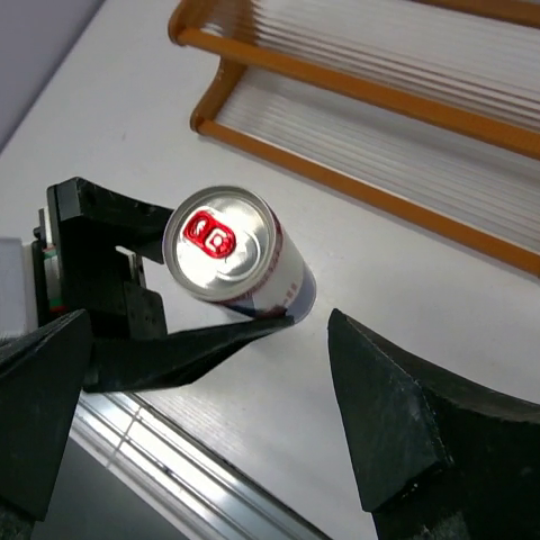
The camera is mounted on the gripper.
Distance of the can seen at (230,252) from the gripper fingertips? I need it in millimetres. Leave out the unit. 48
